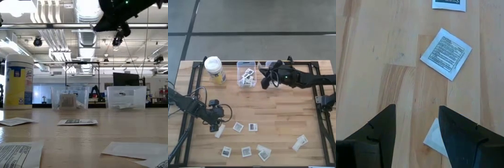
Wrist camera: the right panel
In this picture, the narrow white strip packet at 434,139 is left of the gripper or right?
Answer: Right.
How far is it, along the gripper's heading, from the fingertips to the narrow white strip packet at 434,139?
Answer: Around 5.3 centimetres.
